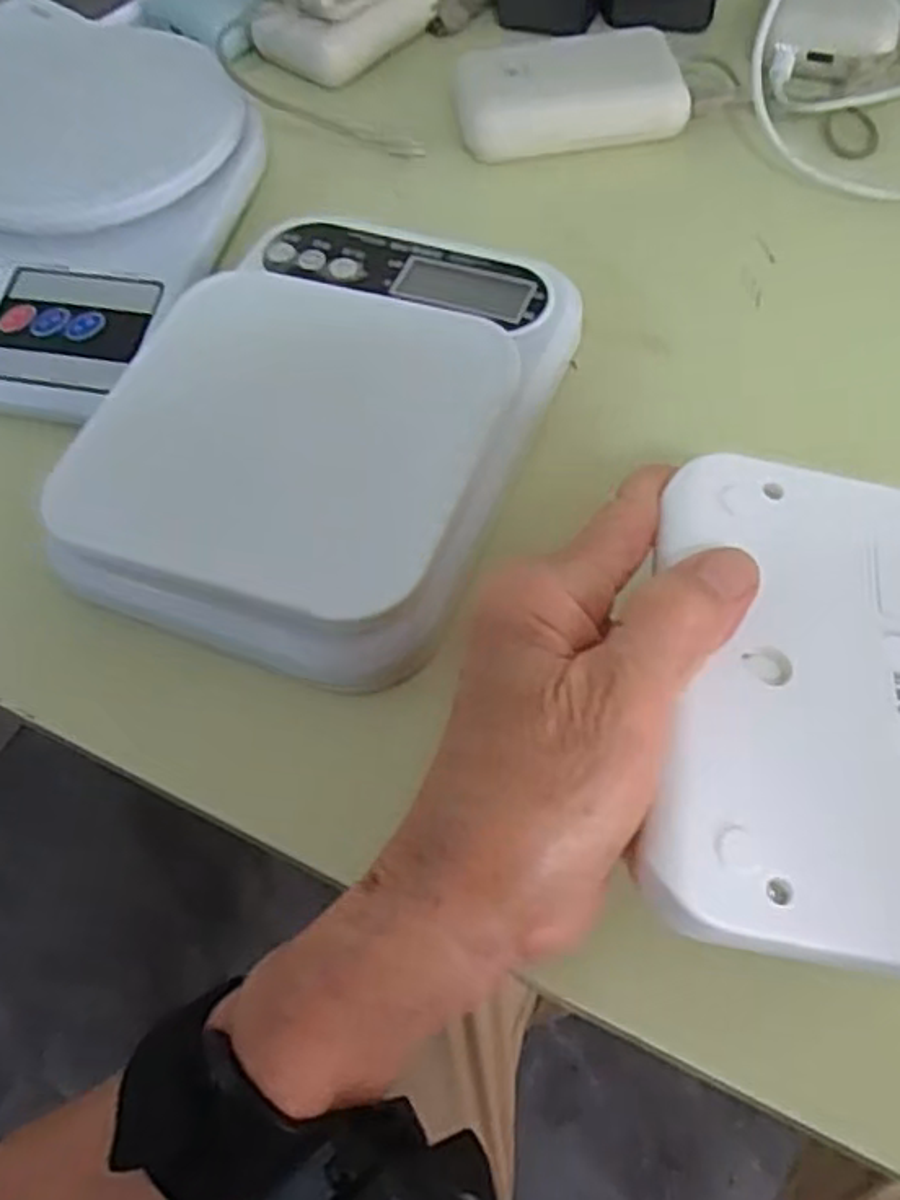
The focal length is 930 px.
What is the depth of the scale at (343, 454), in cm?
33.9
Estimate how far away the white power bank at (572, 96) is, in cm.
43.4
